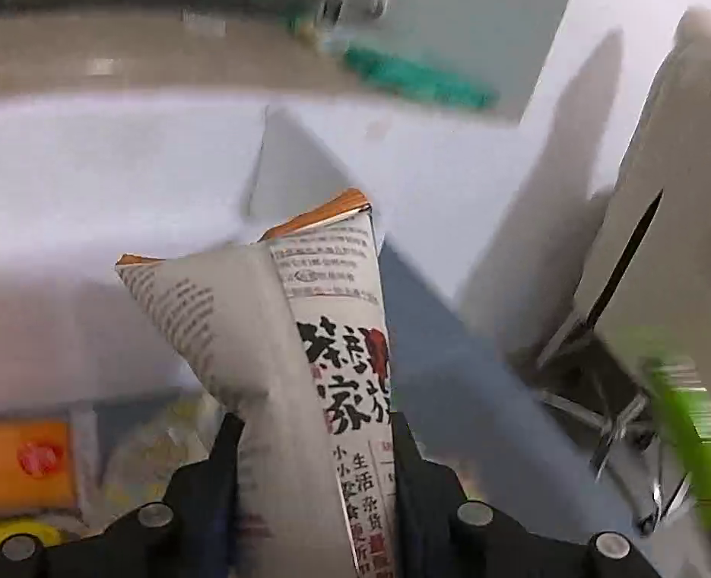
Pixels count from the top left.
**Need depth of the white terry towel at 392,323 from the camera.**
Not in view

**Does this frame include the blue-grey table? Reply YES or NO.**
YES

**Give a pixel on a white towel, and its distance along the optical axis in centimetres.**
No white towel in this image

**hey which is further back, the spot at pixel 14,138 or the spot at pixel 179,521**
The spot at pixel 14,138

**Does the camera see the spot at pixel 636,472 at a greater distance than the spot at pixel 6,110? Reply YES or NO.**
YES

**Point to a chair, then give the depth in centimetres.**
685,209, 55.0 centimeters

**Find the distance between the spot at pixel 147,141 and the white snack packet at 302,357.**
About 33.6 centimeters

